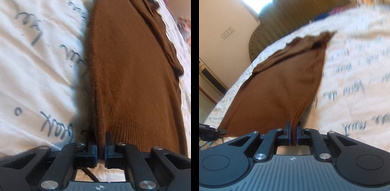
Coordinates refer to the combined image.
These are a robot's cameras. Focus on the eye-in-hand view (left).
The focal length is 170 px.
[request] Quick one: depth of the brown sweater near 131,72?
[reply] 22.2 centimeters.
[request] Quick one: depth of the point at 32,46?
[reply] 11.7 centimeters.
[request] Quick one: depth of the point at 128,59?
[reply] 22.6 centimeters.
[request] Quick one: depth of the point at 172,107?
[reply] 35.3 centimeters.
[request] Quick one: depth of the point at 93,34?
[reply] 17.0 centimeters.
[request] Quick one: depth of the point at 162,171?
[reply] 7.5 centimeters.
